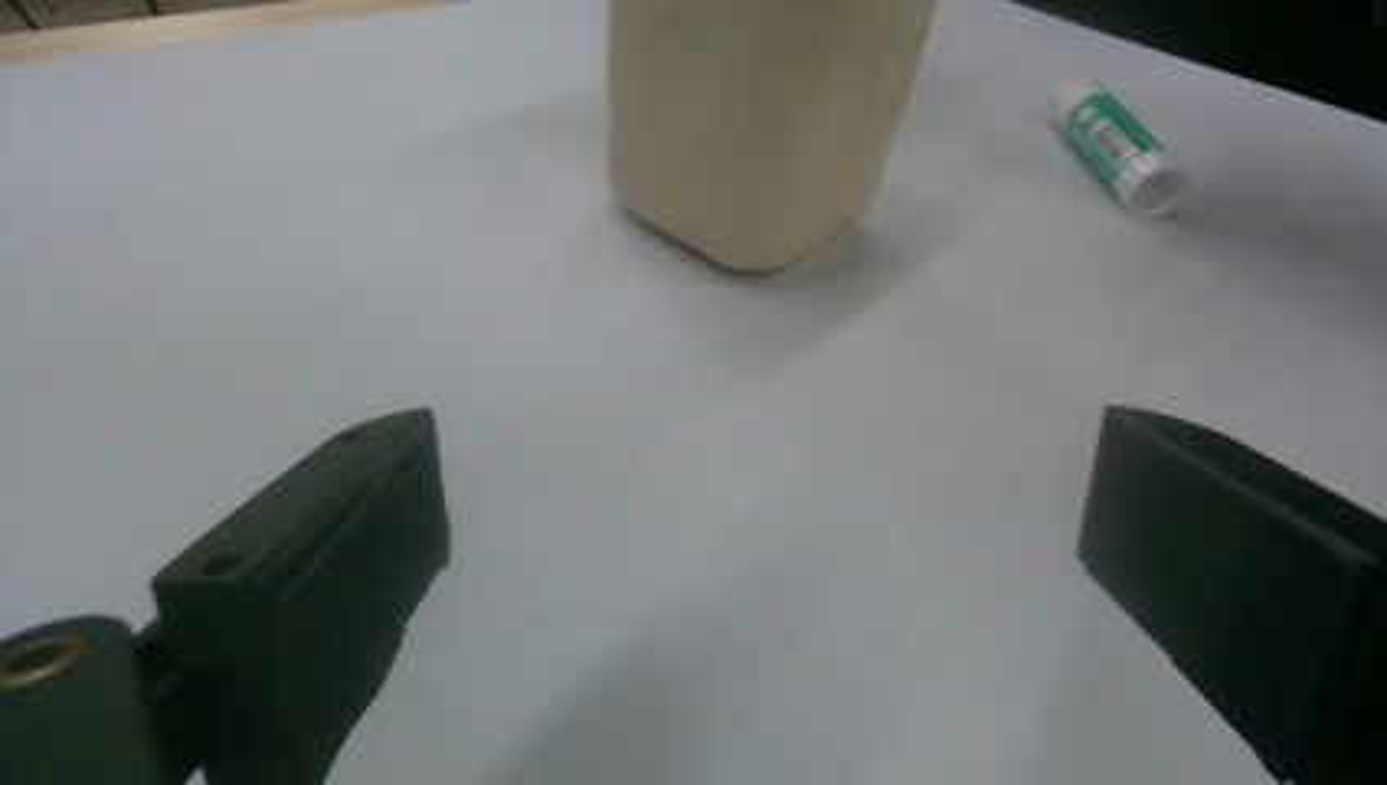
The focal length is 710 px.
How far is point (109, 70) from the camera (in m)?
0.30
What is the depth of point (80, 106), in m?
0.28
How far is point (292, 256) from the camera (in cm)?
22.6
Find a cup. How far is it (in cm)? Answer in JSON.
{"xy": [760, 112], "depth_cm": 19.6}
